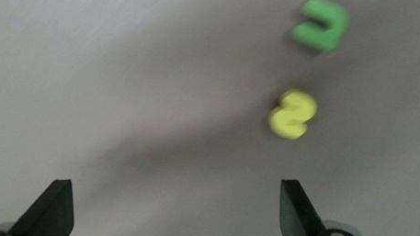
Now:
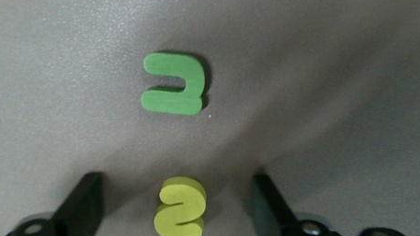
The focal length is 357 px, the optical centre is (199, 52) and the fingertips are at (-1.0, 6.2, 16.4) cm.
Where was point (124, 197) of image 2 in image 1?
[251, 96]
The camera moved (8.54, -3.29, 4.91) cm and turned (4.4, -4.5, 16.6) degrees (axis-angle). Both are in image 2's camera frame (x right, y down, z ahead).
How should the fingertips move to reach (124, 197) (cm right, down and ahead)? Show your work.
In image 1: (251, 96)
Lens distortion: small
With the camera's turn undone = (251, 96) rotated by (-4.4, 4.5, -16.6) degrees = (295, 103)
Shift in x = 295 - 124 = 171 px
Pixels from centre = 295 - 199 = 96 px
Depth = (focal length · move right - pixels from centre · move ahead) / shift = (357 · 8.54 - 96 · 4.91) / 171 = (3048.78 - 471.36) / 171 = 2577.42 / 171 = 15.1 cm
Right of the camera = (x - centre x) · depth / focal length = (124 - 199) · 15.1 / 357 = -3.2 cm
Down from the camera = (y - centre y) · depth / focal length = (197 - 52) · 15.1 / 357 = 6.1 cm
From the fingertips = (right, down, depth) - fingertips = (-3.2, 6.1, 15.1) - (-1.0, 6.2, 16.4) = (-2.2, -0.1, -1.3) cm
Would the fingertips close on that exact spot? maybe
